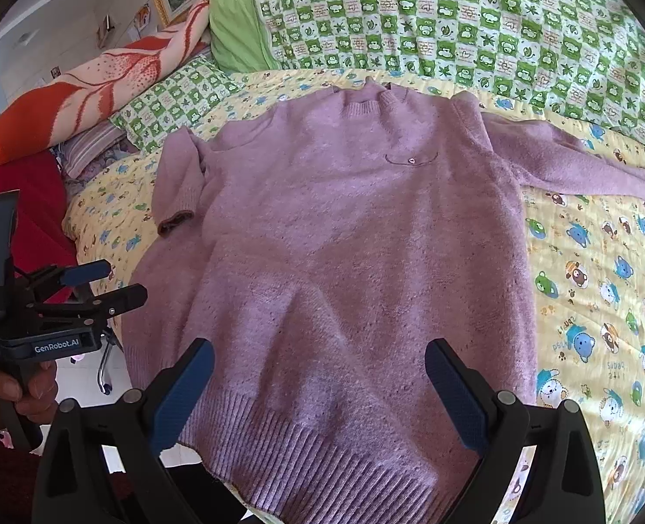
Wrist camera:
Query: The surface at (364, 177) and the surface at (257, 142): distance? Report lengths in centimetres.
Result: Looks like 17.6 cm.
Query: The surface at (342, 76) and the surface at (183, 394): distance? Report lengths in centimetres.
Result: Looks like 61.7 cm.
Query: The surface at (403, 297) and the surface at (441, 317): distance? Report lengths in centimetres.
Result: Looks like 3.3 cm.
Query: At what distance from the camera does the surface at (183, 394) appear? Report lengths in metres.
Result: Approximately 0.074 m.
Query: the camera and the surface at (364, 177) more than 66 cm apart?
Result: no
